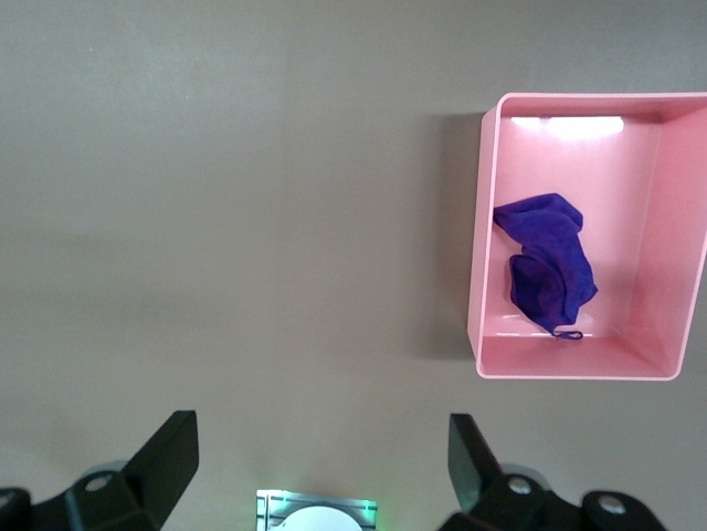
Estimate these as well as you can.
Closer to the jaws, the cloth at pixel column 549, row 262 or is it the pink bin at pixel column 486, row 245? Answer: The pink bin
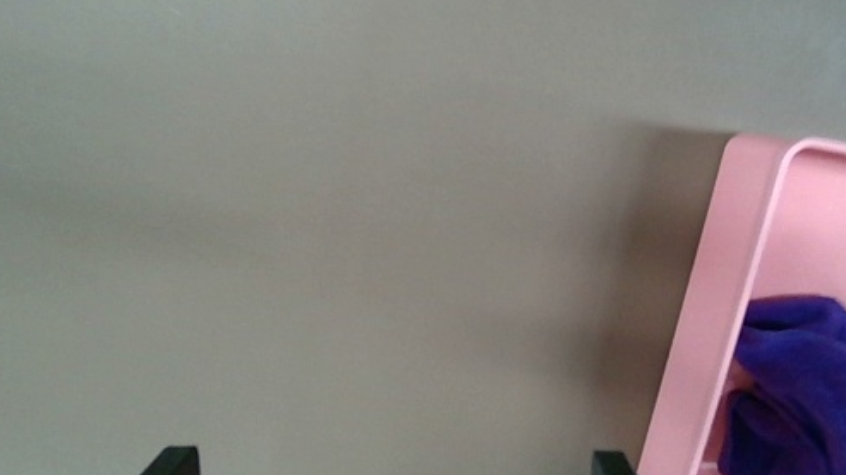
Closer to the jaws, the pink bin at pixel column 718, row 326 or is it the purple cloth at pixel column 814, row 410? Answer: The pink bin
